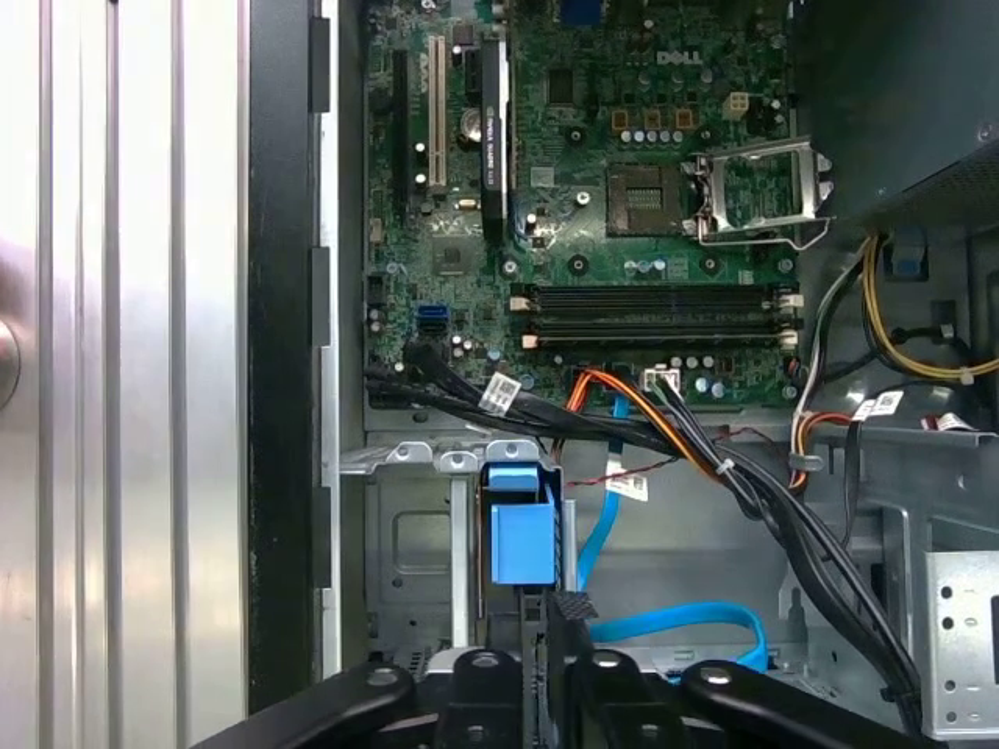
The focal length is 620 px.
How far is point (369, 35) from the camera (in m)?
0.356
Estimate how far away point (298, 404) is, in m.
0.190
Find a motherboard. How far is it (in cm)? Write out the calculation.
Pixel: (556, 233)
Edge pixels: (367, 205), (801, 205)
Span in the image = 801 − 367 = 434 px
Real span ≈ 24.1 cm
Depth = focal length × real span / span in the image = 620 × 24.1 / 434 = 34.4 cm
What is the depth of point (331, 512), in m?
0.195
